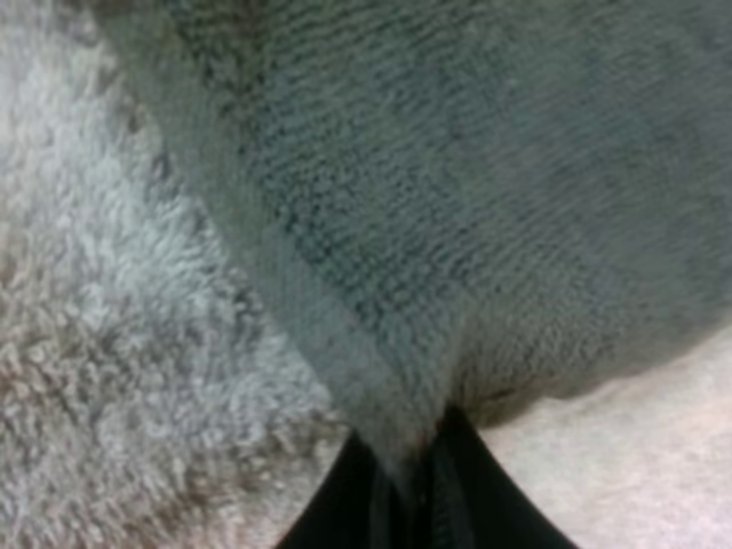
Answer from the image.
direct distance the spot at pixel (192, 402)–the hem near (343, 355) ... 2.5 centimetres
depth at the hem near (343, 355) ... 10.4 centimetres
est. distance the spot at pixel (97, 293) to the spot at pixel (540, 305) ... 6.9 centimetres
